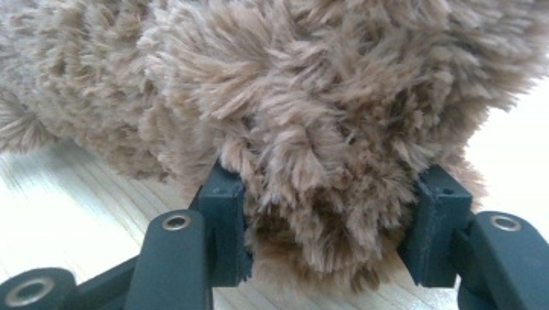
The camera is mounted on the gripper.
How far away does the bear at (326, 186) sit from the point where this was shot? 0.08 meters.
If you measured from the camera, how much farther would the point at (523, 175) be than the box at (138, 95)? Not in this picture.
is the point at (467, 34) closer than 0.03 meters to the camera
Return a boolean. False
